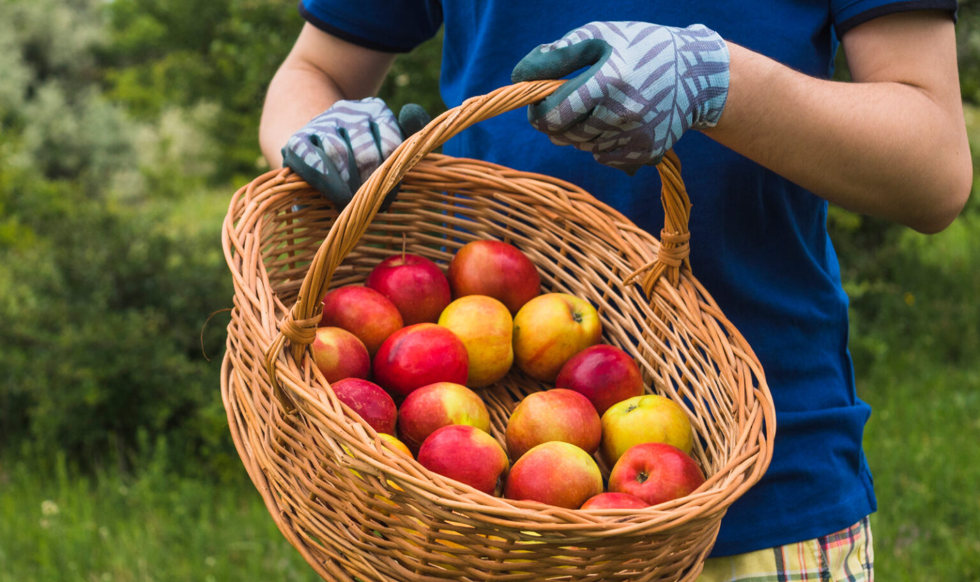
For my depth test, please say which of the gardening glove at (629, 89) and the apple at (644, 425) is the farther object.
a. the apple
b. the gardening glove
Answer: a. the apple
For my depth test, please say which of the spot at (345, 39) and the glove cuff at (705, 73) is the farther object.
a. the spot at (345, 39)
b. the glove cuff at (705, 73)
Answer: a. the spot at (345, 39)
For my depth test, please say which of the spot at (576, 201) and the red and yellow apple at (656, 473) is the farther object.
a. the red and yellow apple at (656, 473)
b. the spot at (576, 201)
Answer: b. the spot at (576, 201)
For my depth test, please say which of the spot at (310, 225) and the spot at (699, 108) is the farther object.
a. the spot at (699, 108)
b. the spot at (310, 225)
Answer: b. the spot at (310, 225)
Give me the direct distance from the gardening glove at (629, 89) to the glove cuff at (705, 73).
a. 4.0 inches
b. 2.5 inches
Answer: b. 2.5 inches
